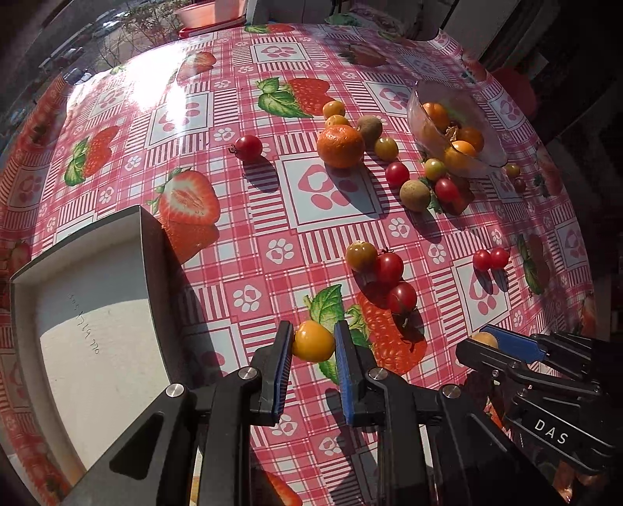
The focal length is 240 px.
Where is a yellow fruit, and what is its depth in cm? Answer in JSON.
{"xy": [314, 343], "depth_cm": 10.9}
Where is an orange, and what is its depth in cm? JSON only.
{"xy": [340, 146], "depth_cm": 16.6}
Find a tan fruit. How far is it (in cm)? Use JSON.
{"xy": [414, 192], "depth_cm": 17.5}
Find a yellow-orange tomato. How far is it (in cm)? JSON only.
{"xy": [435, 111], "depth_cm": 19.5}
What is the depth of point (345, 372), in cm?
8.1
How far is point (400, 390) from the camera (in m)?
0.07
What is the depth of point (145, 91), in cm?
19.3
